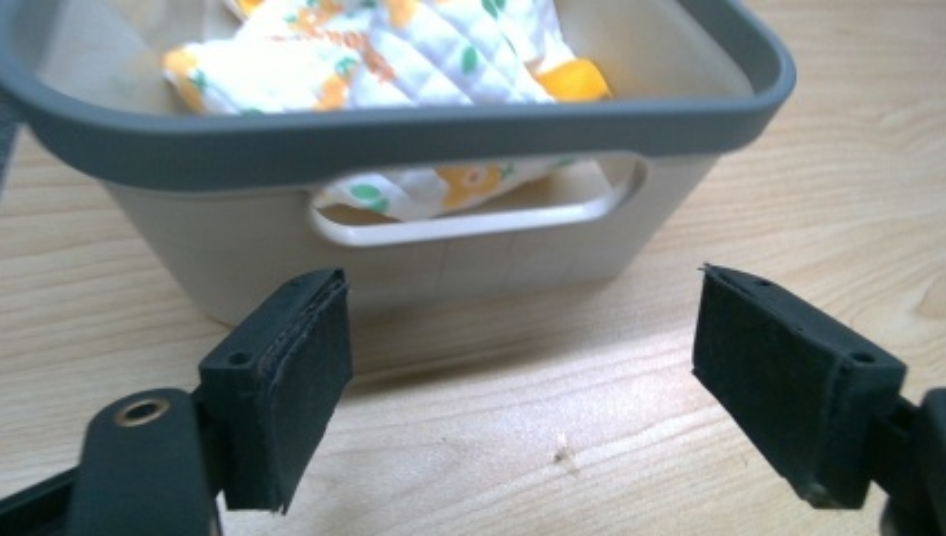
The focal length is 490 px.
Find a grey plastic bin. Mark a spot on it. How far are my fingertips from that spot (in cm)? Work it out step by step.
Where the fingertips would meet: at (514, 300), depth ≈ 11.4 cm
Grey plastic bin: at (210, 179), depth ≈ 9.4 cm
Ahead = object depth - fingertip depth = 9.4 - 11.4 = -2.0 cm
Right of the fingertips ≈ -6.1 cm
Down from the fingertips ≈ -2.5 cm
Distance = sqrt(ahead^2 + right^2 + down^2) = sqrt((-2.0)^2 + (-6.1)^2 + (-2.5)^2) = 6.9 cm
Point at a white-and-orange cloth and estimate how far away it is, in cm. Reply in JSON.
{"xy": [320, 54], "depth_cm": 17.1}
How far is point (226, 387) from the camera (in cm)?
6.4
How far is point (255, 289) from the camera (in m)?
0.14
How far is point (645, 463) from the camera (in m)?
0.16
